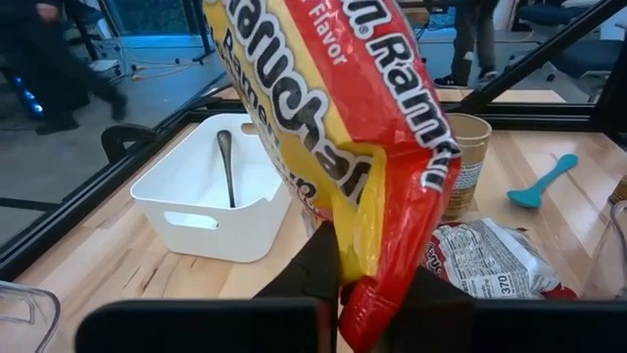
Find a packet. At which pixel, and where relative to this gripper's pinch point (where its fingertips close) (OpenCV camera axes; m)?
(343,128), offset (-0.003, -0.031, -0.034)

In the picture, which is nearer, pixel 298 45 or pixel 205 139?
pixel 298 45

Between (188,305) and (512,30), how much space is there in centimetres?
447.1

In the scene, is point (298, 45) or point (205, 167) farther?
point (205, 167)

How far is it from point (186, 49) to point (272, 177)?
4.819 metres

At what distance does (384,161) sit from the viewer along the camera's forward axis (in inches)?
2.84

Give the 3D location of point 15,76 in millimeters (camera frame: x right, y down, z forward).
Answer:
(-2635, -900, 2758)

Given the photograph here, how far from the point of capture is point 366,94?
0.073 meters

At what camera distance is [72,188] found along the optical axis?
204.6 centimetres

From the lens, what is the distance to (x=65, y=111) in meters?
3.151

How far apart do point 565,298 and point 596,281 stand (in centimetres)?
2.5

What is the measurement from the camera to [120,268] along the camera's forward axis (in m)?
0.338

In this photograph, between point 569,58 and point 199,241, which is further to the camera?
point 569,58

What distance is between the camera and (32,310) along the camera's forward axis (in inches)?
7.77

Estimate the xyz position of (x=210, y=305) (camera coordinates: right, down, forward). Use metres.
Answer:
(-0.012, 0.014, 0.035)

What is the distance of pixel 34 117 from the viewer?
2.986 metres

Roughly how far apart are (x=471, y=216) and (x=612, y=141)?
31.1 cm

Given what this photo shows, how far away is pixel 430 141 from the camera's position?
0.069 m
